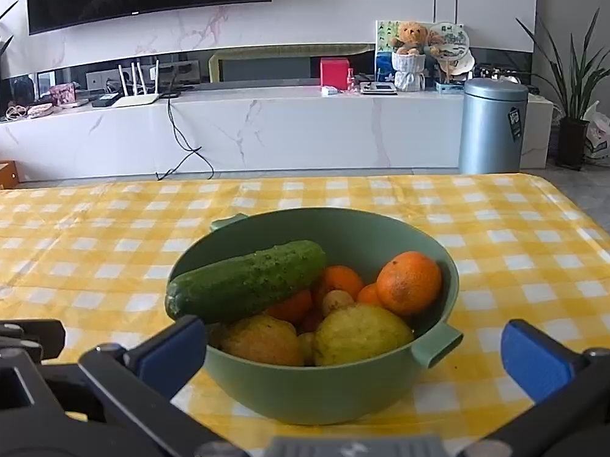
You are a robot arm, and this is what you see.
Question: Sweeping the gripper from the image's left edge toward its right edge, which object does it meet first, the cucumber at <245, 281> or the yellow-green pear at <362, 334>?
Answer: the cucumber

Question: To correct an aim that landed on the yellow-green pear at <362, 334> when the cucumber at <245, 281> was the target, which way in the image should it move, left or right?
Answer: left

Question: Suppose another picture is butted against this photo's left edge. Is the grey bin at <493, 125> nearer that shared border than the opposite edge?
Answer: no

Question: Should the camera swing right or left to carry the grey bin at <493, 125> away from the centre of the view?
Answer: left

